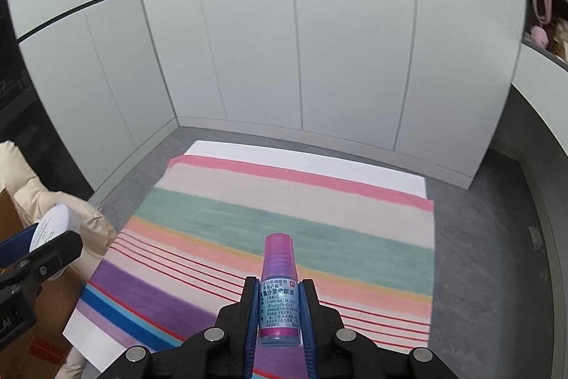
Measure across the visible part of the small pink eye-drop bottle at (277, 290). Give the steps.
Real span ≈ 1.7 cm
Opposite edges: (259, 290), (298, 290)
Apparent span = 298 - 259 = 39 px
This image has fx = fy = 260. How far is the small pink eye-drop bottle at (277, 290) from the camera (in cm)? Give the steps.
Distance = focal length * real span / apparent span = 260 * 1.7 / 39 = 11.3 cm
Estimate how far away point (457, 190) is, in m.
1.013
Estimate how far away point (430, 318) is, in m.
0.288
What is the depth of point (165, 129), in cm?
151.0
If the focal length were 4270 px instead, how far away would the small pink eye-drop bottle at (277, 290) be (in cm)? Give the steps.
Distance = focal length * real span / apparent span = 4270 * 1.7 / 39 = 186.1 cm
